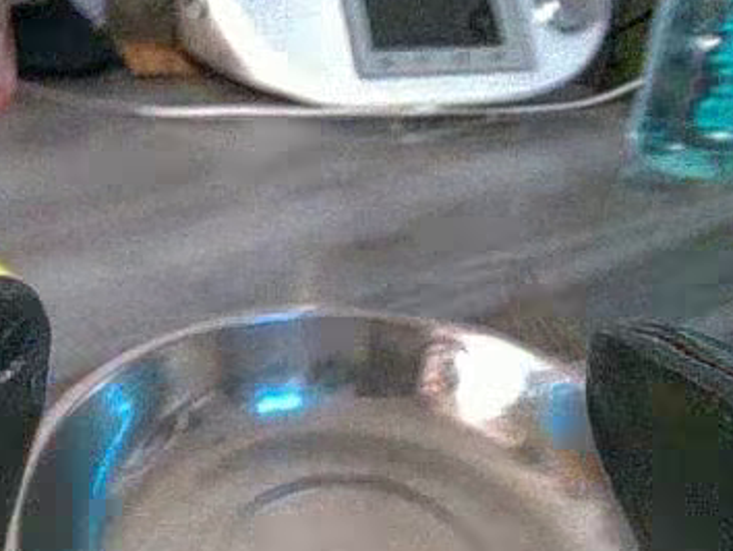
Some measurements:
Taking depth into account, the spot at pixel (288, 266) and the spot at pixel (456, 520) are 6in apart.
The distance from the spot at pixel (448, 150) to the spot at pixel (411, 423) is 11in.
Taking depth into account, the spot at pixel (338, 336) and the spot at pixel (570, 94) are 17in apart.
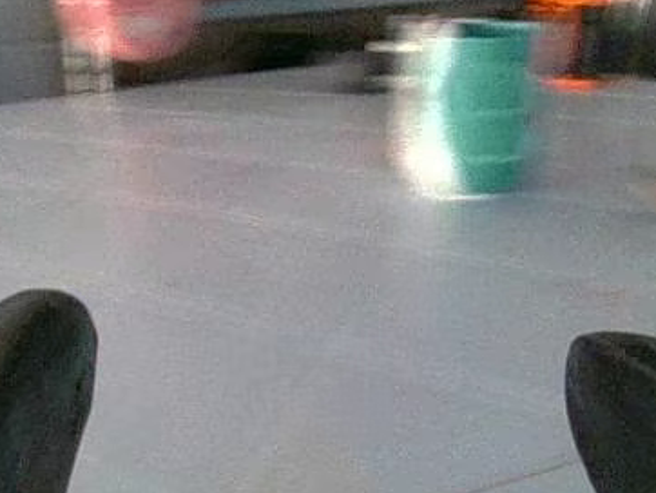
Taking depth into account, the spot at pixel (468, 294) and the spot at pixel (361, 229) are 4in apart.
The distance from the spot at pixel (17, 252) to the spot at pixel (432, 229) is 9in.
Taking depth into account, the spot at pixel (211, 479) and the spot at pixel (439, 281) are 7in apart.
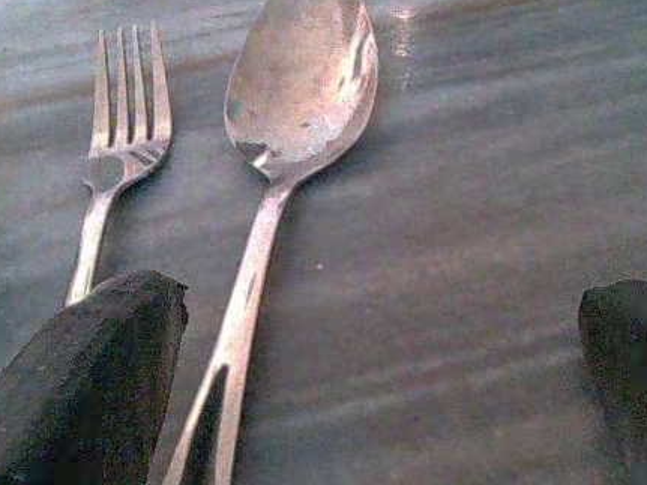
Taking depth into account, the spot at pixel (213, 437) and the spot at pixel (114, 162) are 3in apart.
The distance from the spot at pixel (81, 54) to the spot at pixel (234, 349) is 6in.
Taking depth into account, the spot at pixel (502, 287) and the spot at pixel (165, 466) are 3in apart.
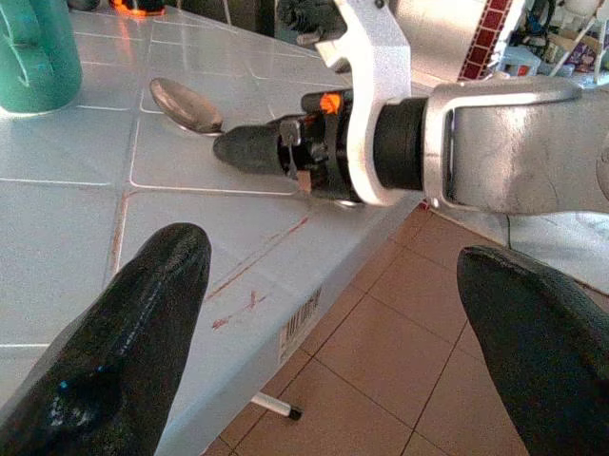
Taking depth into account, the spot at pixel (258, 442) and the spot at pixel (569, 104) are 34in apart.
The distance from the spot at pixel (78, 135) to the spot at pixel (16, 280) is 6in.
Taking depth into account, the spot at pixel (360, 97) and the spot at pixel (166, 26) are 19in apart.
